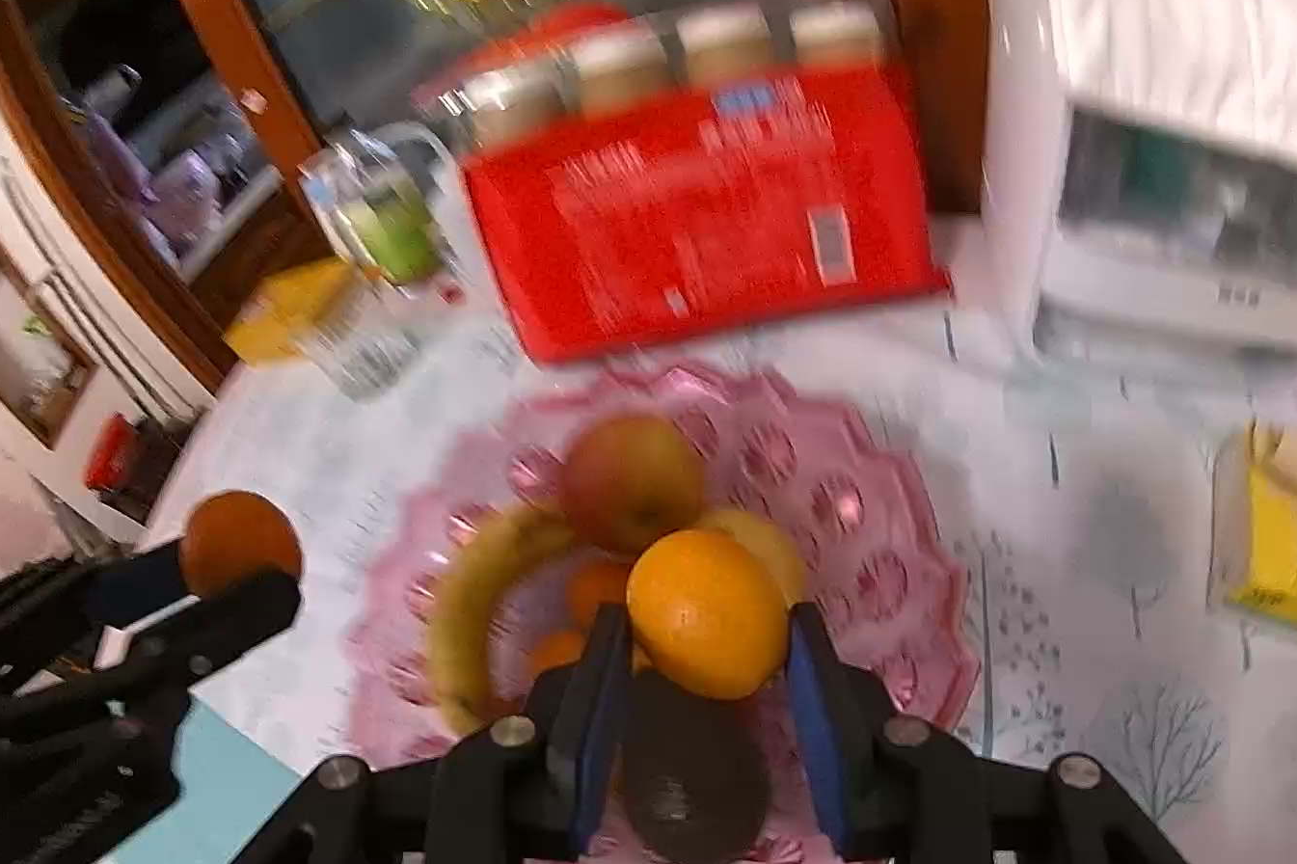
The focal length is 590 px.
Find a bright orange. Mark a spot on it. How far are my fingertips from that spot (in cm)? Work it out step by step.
Where the fingertips would meet: pixel (711, 627), depth ≈ 12.9 cm
Bright orange: pixel (706, 608), depth ≈ 11.1 cm
Forward = object depth − fingertip depth = 11.1 − 12.9 = -1.8 cm
Right of the fingertips ≈ -0.1 cm
Down from the fingertips ≈ -0.9 cm
Total distance = √(forward² + right² + down²) = √((-1.8)² + (-0.1)² + (-0.9)²) = 2.0 cm
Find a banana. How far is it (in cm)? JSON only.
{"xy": [519, 539], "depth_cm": 27.1}
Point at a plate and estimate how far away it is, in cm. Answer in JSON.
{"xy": [787, 456], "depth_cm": 27.8}
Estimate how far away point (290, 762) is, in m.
0.277
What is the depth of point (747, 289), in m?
0.350
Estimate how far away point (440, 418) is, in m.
0.412
